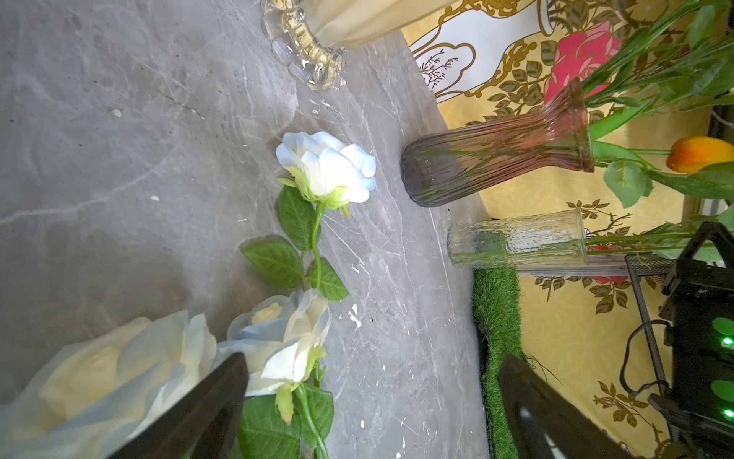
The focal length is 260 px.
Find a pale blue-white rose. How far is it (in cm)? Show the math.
Pixel: (330, 168)
Opposite edges: (276, 149), (372, 189)
Span in pixels = √((372 - 276)² + (189 - 149)²) = 104 px
Physical span ≈ 8.7 cm
Depth = focal length × physical span / span in pixels = 260 × 8.7 / 104 = 21.8 cm
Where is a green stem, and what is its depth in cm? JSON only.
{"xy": [307, 415], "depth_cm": 18.9}
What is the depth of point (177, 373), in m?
0.11
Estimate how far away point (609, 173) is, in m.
0.27
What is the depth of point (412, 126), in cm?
43.6
